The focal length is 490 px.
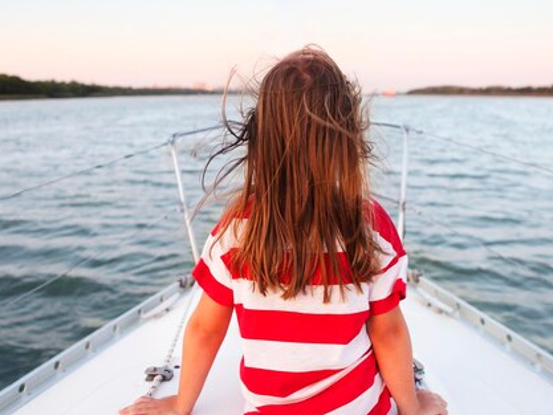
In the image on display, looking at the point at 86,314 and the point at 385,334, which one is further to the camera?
the point at 86,314

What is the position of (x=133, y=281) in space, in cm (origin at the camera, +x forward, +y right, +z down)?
(459, -131, 68)

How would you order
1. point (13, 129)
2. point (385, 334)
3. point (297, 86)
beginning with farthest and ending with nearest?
1. point (13, 129)
2. point (385, 334)
3. point (297, 86)

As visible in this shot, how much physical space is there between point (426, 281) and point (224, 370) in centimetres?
136

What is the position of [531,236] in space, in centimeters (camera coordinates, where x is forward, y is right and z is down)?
(545, 291, 33)

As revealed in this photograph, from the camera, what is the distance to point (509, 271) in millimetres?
4464

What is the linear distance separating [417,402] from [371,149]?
62cm

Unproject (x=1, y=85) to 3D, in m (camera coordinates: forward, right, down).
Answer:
(41.33, -22.46, -10.03)

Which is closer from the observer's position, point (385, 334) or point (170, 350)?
point (385, 334)

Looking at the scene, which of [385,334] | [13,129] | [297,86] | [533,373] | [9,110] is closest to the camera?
[297,86]

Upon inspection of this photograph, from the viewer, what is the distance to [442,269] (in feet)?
15.2

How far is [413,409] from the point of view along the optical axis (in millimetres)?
1154

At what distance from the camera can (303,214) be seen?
97 centimetres

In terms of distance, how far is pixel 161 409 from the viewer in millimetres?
1243

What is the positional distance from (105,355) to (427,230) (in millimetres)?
4595

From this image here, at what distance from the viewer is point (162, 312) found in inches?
86.3

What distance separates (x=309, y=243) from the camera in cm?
97

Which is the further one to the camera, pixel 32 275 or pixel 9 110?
pixel 9 110

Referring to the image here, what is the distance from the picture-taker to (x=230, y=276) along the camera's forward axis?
1.08 meters

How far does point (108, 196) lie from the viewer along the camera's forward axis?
7659 millimetres

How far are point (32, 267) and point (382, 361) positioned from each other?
451cm

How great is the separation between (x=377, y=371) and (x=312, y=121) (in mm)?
623

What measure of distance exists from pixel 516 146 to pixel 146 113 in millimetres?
24919
